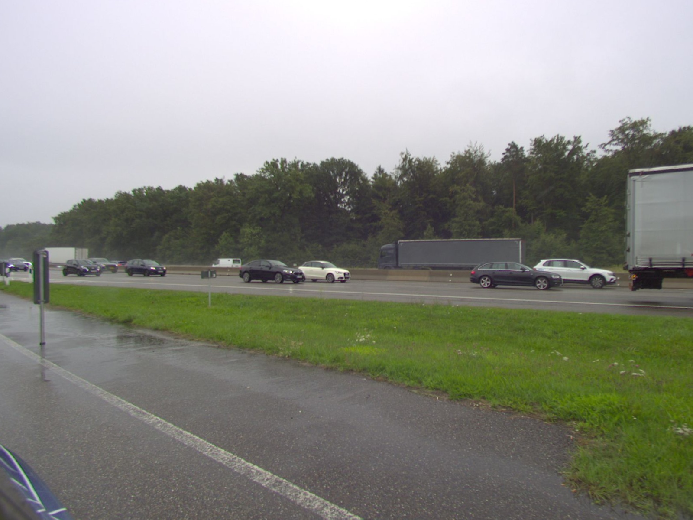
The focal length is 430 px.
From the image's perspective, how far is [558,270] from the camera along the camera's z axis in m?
24.5

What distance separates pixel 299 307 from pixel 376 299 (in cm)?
272

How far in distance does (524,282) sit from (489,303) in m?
10.2

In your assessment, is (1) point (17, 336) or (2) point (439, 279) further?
(2) point (439, 279)

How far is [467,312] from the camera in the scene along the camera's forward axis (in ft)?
34.0

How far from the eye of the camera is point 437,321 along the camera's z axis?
992 cm

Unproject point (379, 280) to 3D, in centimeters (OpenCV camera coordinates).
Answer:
(264, 153, 3406)

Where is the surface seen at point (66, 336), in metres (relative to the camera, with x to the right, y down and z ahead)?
(-5.92, 1.58, 9.41)

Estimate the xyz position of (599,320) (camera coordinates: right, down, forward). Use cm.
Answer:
(534, 125, 890)

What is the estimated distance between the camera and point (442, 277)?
31380 millimetres

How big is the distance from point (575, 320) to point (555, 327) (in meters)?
0.77

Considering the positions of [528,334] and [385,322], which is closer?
[528,334]

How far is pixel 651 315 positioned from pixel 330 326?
7063 millimetres

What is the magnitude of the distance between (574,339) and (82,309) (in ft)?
46.0

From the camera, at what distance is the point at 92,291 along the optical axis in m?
19.4

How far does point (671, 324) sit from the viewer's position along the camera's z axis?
26.8 feet

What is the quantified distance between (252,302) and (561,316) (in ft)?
29.5

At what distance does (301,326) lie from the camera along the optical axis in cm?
1029

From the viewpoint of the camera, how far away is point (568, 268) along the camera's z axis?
950 inches

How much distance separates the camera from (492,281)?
879 inches

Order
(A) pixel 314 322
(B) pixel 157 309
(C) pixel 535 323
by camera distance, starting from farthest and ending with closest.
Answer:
(B) pixel 157 309 > (A) pixel 314 322 > (C) pixel 535 323

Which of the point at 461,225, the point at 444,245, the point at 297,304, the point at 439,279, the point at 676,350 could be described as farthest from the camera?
the point at 461,225
